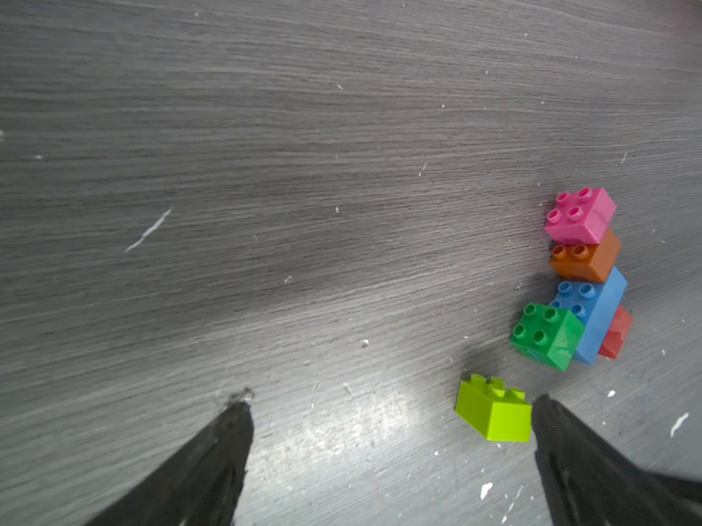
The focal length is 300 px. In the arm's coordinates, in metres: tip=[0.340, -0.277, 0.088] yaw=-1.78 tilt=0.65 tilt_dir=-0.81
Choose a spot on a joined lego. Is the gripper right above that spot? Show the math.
Joined lego: at (600, 308)
Spot straight below the gripper: (337, 359)
Error right in the image ≈ 0.164 m
Error up in the image ≈ 0.022 m
Image right, in the arm's axes = (cos(yaw), sin(yaw)) = (cos(-1.78), sin(-1.78)) = (-0.208, -0.978)
Image up, in the arm's axes = (-sin(yaw), cos(yaw)) = (0.978, -0.208)
Move = error right * image right + error up * image up = 0.164 * (-0.208, -0.978) + 0.022 * (0.978, -0.208) = (-0.013, -0.165) m
New position = tip + move = (0.340, -0.277) + (-0.013, -0.165) = (0.327, -0.442) m
Distance to move = sqrt((-0.013)^2 + (-0.165)^2) = 0.166 m
Lined up (within 0.02 m)? 0.166 >= 0.02, so no
